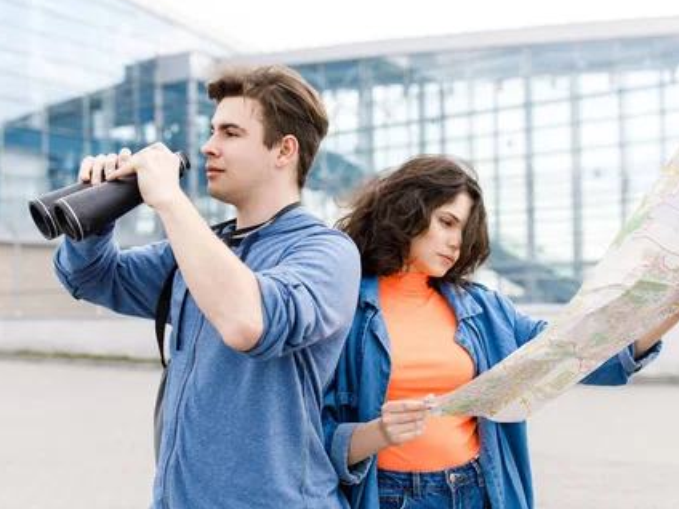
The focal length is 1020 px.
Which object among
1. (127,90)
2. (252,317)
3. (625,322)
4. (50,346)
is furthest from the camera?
(127,90)

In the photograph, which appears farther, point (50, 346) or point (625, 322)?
point (50, 346)

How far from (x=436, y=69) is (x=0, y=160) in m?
14.5

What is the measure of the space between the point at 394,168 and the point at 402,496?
0.83m

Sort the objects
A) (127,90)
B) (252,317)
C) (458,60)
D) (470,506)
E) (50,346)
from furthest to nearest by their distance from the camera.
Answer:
(127,90)
(458,60)
(50,346)
(470,506)
(252,317)

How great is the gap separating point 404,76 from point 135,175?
2432cm

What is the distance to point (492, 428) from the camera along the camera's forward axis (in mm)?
2451

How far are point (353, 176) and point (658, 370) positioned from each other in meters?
12.7

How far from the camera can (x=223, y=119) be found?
2.01 metres

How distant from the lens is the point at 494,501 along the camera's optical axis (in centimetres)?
240

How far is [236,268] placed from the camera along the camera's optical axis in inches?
64.2

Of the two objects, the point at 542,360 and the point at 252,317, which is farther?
the point at 542,360

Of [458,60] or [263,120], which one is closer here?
[263,120]

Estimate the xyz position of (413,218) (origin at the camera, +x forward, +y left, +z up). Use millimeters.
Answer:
(2512, -183, 89)

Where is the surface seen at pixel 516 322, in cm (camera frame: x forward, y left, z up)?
(268, -46, -18)

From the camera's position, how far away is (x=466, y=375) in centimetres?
246

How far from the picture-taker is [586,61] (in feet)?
75.8

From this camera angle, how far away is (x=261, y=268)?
195 cm

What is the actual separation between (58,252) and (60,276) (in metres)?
0.06

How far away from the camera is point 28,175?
32.1 m

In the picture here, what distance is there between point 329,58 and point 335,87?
2.58ft

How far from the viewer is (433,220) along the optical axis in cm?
252

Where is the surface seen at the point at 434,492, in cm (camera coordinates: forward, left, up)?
(240, -22, -56)
